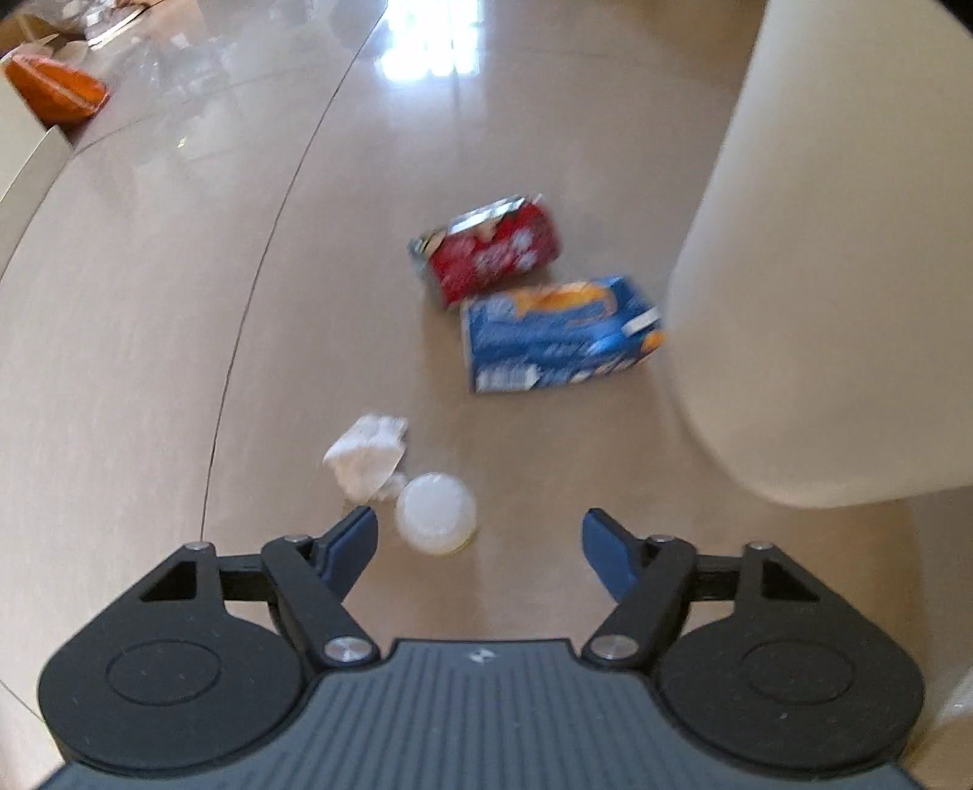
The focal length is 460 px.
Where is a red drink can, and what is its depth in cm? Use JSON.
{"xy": [508, 237], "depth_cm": 25.3}
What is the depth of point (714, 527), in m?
0.24
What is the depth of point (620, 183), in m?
0.33
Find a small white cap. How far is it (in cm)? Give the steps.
Location: (437, 508)
Opposite edges: (436, 473), (436, 554)
Size in the image = 554 - 473 = 81 px
Actual size ~ 4.5 cm
Depth = focal length * actual size / size in the image = 460 * 4.5 / 81 = 25.6 cm
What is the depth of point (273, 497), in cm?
25.2
